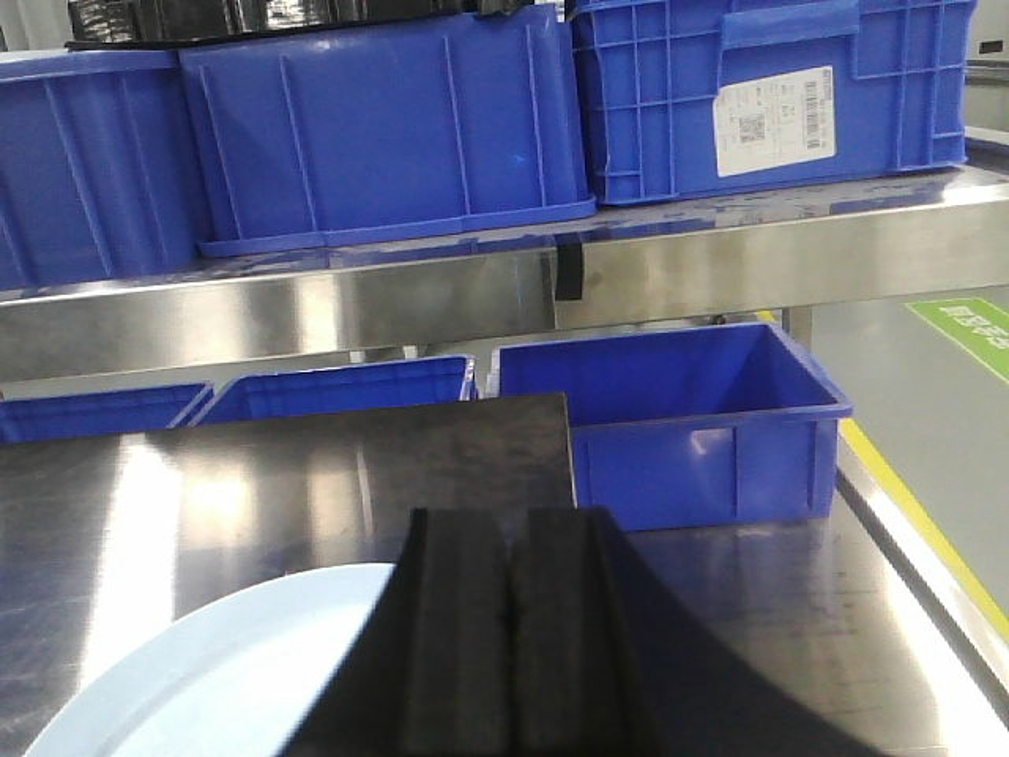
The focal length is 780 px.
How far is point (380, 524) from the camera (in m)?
0.40
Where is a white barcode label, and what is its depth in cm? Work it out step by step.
Location: (776, 119)
Edge pixels: (715, 132), (834, 110)
Size in pixels = √((834 − 715)² + (132 − 110)²) = 121 px
Physical size ≈ 9.8 cm
Distance from the camera = focal length × physical size / size in pixels = 780 × 9.8 / 121 = 63.2 cm
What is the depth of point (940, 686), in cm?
82.5
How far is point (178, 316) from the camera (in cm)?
54.7
